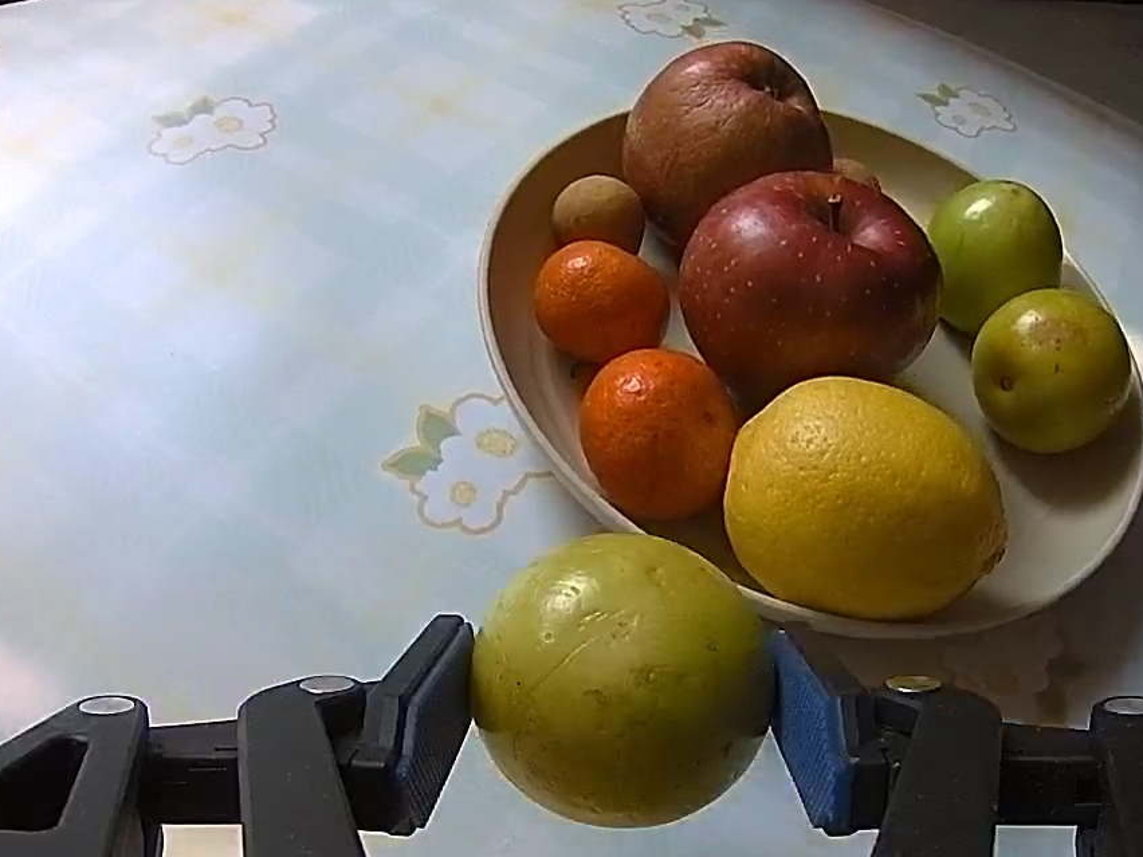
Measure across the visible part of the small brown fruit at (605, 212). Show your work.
Actual span ≈ 2.4 cm
Edges: (551, 206), (645, 217)
Apparent span = √((645 - 551)² + (217 - 206)²) = 95 px
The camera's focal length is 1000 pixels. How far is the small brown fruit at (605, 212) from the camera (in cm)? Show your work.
Distance = focal length · actual span / apparent span = 1000 · 2.4 / 95 = 25.3 cm
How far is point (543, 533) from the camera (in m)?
0.221
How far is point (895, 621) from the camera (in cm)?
19.6
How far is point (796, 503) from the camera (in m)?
0.191
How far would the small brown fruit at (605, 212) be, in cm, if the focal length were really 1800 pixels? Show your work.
Distance = focal length · actual span / apparent span = 1800 · 2.4 / 95 = 45.5 cm
